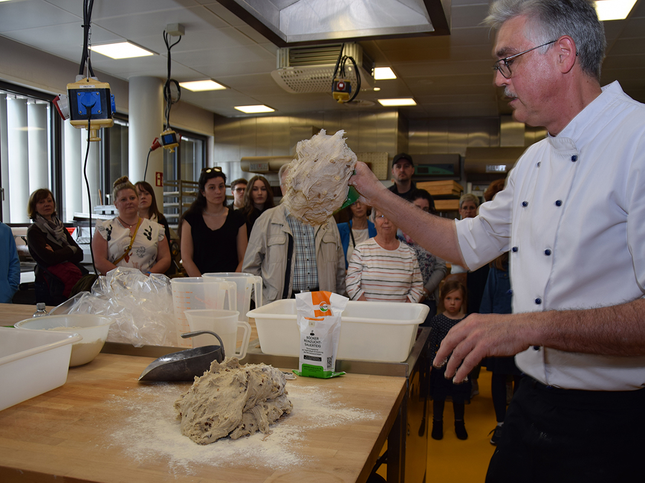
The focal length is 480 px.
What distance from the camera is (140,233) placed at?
3.07 m

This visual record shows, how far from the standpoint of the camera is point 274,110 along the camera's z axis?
24.6 ft

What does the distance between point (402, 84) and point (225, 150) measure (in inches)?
135

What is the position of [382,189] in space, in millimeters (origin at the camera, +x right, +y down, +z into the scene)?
(171, -149, 1378)

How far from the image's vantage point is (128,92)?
19.7 feet

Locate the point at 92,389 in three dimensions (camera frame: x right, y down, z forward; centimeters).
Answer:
(-56, 36, 120)

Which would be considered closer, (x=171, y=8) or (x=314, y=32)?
(x=314, y=32)

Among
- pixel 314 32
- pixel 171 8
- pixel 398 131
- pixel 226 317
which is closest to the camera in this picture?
pixel 226 317

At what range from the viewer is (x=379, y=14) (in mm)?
1922

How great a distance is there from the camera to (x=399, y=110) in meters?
7.20

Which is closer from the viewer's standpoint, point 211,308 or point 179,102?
point 211,308

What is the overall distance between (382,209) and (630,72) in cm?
529

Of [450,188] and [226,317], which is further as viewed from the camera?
[450,188]

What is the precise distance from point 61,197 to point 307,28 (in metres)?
4.52

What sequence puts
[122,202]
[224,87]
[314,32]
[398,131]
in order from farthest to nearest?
[398,131]
[224,87]
[122,202]
[314,32]

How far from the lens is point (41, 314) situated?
179 centimetres

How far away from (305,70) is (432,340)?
2.36 metres

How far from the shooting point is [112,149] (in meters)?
6.20

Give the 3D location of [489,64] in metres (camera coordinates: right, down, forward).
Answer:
(1.73, -1.83, 4.97)

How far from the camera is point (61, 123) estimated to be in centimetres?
531

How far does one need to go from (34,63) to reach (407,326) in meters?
5.14

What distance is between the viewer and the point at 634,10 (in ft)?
11.8

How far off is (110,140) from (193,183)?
1139 mm
